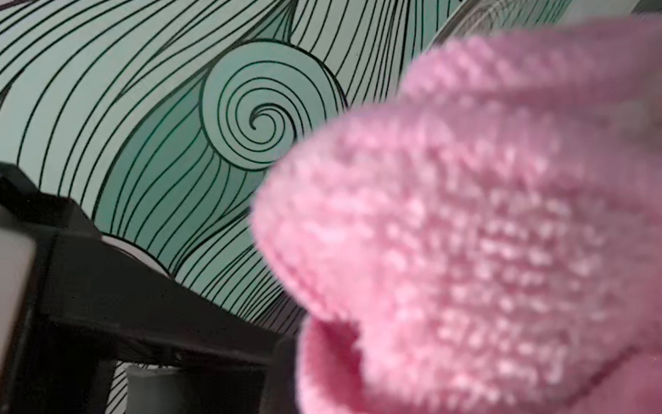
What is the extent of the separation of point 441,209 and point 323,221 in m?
0.012

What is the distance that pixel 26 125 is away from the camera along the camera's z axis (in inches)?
25.43

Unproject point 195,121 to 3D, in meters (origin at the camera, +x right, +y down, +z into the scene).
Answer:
(-0.127, -0.076, 0.677)

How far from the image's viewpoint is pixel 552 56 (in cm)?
6.1

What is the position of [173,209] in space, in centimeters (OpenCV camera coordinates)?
(-15.9, 0.8, 70.4)

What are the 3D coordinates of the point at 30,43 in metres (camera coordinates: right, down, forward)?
(-0.247, -0.125, 0.624)

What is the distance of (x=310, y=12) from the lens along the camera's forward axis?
662mm

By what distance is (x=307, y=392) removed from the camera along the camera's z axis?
62 millimetres

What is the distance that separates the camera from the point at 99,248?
161mm

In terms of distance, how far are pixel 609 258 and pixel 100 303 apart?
133mm

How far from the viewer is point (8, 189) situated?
169 millimetres

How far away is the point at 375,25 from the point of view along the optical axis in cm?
68.1

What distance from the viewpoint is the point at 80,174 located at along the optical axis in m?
0.671

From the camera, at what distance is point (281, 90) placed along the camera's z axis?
2.243ft

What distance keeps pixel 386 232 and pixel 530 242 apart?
1.4 centimetres
